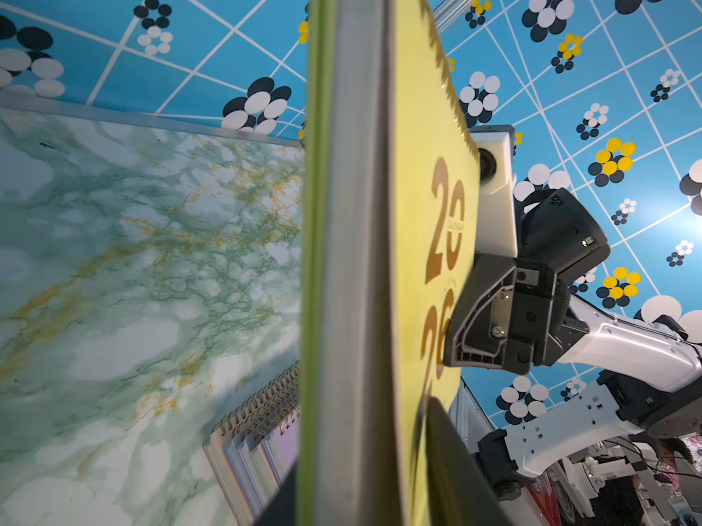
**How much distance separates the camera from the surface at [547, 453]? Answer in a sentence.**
It's 455 mm away.

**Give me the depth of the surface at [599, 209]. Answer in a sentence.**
It's roughly 630 mm from the lens.

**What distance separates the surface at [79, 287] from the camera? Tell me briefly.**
288 mm.

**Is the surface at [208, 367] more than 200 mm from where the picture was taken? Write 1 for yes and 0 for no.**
1

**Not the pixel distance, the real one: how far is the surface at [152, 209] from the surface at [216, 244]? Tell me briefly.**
Estimated: 84 mm.

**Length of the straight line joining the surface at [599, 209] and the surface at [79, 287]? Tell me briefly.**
900 mm or so.

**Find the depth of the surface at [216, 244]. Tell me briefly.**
430 mm, roughly.

